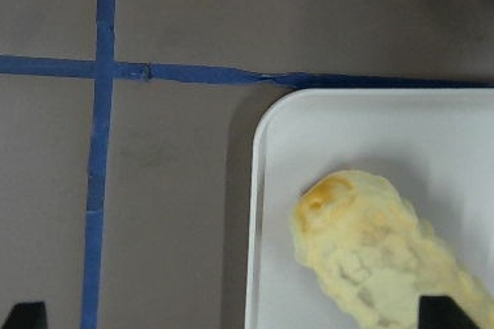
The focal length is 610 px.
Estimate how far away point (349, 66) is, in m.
0.35
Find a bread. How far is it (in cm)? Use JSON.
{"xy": [374, 256], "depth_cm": 33.1}
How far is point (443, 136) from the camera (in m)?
0.37
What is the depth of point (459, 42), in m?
0.36
